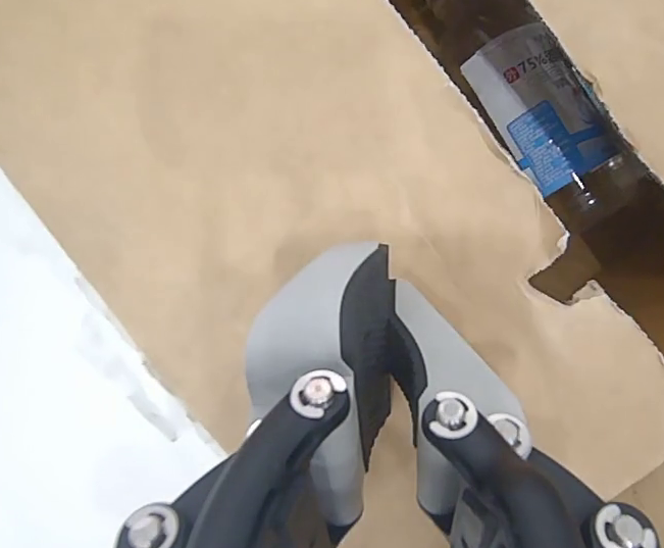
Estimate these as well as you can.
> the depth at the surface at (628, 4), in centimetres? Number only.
17.3
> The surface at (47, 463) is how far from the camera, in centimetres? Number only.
30.9
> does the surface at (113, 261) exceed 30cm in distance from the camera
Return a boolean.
False
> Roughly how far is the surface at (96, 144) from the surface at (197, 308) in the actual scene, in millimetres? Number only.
61
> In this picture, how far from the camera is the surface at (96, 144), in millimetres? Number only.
162
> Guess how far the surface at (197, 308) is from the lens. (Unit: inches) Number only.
6.2
